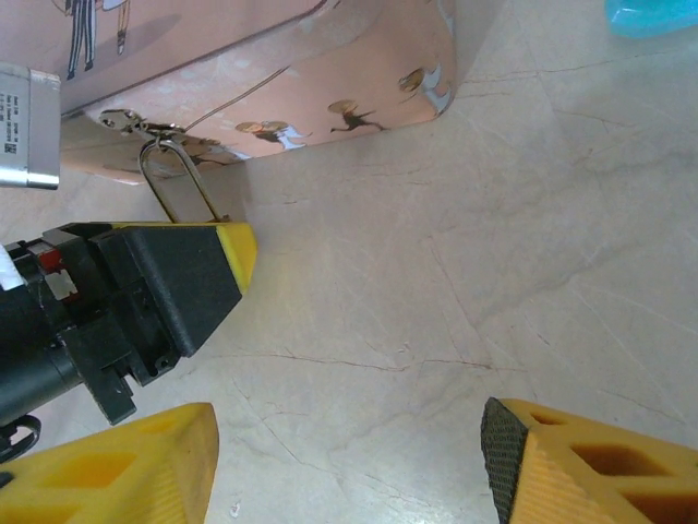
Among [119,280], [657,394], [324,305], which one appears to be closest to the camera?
[657,394]

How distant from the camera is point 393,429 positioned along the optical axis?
0.186 meters

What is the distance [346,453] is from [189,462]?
133 mm

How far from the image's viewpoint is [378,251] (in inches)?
7.77

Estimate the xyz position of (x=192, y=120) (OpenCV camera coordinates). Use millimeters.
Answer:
(-66, -62, 186)

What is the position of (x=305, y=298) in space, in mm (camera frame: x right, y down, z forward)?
(-19, 18, 217)

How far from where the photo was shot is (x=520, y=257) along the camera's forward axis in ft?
0.541

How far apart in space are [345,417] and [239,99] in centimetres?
14.6

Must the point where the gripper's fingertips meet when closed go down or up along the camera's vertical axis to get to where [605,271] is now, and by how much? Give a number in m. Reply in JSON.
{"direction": "up", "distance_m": 0.032}

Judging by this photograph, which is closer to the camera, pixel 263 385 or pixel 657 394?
pixel 657 394

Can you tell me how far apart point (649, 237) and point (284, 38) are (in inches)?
5.37

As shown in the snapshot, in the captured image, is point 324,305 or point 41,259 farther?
point 324,305

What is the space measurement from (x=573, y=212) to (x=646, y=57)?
58mm

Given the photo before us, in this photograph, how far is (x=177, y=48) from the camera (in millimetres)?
150

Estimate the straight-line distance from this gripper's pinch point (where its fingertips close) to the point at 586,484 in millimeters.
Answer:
47

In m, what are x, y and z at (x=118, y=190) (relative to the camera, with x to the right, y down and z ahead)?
(-0.166, -0.054, 0.313)

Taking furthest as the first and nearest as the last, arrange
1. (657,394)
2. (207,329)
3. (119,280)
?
(207,329)
(119,280)
(657,394)

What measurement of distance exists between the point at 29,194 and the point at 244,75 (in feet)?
1.142

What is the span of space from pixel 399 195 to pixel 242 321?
0.367 feet

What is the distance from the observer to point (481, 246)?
0.173 meters

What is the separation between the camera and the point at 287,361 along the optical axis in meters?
0.220

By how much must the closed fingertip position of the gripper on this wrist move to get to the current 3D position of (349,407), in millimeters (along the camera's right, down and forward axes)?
(1, 32, 106)

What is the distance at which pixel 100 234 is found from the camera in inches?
6.74

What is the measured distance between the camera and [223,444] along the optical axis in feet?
0.780

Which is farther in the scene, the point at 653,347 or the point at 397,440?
the point at 397,440

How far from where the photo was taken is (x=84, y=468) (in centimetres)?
7.1

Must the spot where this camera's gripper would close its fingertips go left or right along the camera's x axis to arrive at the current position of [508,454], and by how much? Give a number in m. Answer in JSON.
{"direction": "right", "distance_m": 0.029}
